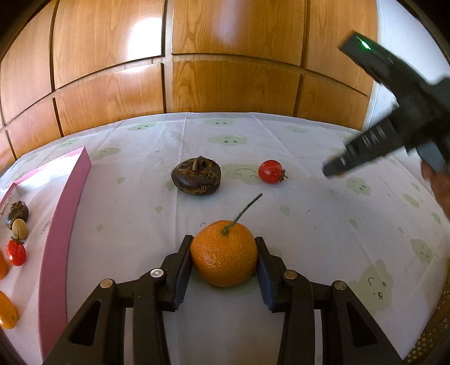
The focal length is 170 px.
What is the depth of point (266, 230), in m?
0.140
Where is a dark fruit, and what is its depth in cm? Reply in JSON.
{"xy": [196, 176], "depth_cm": 15.6}
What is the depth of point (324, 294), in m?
0.062
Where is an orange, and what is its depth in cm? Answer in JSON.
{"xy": [224, 259], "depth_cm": 8.6}
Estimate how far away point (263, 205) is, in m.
0.163
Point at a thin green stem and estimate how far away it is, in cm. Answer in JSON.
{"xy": [228, 226], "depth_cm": 9.7}
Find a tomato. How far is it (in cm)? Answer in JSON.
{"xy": [270, 171], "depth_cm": 18.1}
